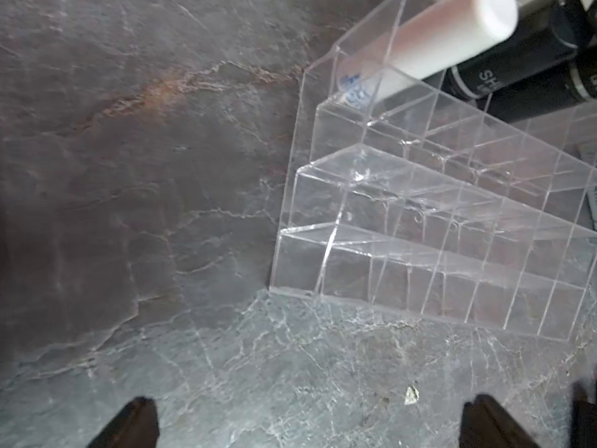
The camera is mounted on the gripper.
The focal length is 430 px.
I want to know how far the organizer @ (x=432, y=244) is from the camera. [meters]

roughly 0.223 meters

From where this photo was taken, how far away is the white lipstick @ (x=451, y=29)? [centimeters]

roughly 11.8 centimeters

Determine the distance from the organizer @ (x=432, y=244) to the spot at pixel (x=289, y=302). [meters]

roughly 0.084 meters

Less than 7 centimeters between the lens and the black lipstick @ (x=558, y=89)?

nope

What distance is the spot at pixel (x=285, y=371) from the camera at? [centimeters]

roughly 18.3 centimeters

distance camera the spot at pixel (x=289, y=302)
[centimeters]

roughly 18.5 centimeters

